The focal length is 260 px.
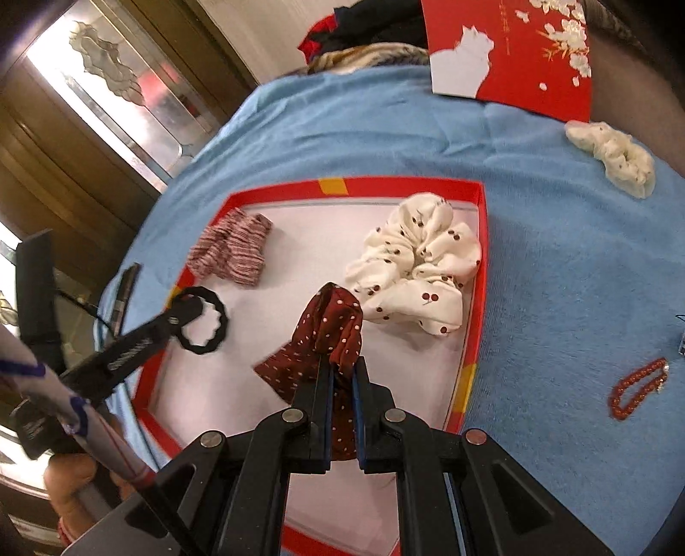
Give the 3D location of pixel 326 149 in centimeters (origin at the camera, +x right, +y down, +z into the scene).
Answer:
(-1.5, -17.8, 28.6)

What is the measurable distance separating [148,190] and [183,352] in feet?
2.559

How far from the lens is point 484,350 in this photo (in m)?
0.139

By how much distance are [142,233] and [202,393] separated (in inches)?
17.43

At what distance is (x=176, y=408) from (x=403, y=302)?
21.8 cm

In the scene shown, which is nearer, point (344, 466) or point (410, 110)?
point (344, 466)

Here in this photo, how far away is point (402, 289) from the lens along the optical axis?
132mm

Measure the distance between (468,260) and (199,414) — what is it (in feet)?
0.752

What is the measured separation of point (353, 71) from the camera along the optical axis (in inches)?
14.60

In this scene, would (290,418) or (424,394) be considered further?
(424,394)

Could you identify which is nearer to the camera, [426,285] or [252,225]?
[426,285]

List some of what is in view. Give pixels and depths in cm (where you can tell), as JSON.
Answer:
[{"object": "red bead bracelet", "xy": [638, 389]}, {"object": "wavy ring", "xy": [204, 321]}, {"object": "box", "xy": [480, 278], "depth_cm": 13.4}, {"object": "white cherry-print scrunchie", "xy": [420, 274], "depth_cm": 14.2}, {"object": "dark red dotted scrunchie", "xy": [330, 329], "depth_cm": 10.5}]

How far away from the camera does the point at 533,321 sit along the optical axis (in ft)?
0.432

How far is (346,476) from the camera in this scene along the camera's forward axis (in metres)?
0.130

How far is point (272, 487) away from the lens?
45mm

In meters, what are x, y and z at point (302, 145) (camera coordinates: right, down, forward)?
(-0.049, -0.204, 0.316)

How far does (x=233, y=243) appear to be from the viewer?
210 mm

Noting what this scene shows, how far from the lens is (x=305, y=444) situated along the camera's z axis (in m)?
0.066
